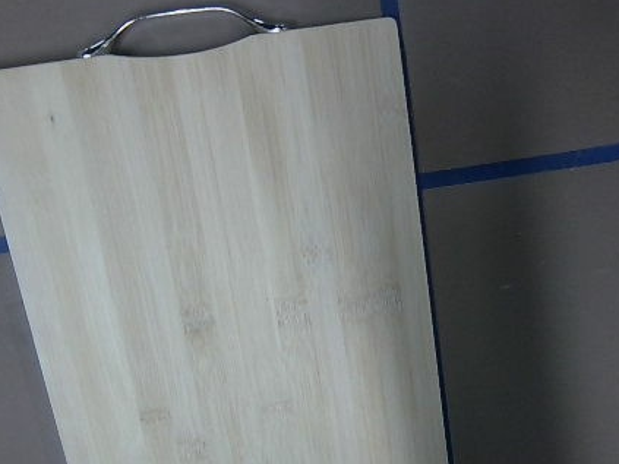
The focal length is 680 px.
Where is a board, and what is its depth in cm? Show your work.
Pixel: (211, 218)
Opposite edges: (32, 329), (424, 276)
Size in pixels = √((424 - 32)² + (329 - 276)²) = 396 px
Physical size ≈ 23.9 cm
Depth = focal length · physical size / size in pixels = 680 · 23.9 / 396 = 41.0 cm
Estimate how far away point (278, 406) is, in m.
0.43
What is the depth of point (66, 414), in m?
0.42
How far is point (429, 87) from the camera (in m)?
0.39
